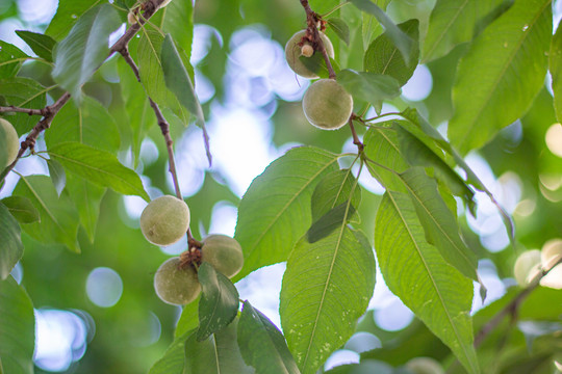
What's the depth of the unripe peach at 327,104 in this frame, in centimetres? Number only.
=> 50.2
Which is closer to where the photo was taken from, the drooping leaf at 462,165 or the green leaf at 280,206?
=> drooping leaf
For this image, determine the depth of the spot at 442,27. In centimetres, please. Number only.
=> 47.6
Find the depth of the spot at 422,250. In centimetres, please. Number only.
=> 52.7
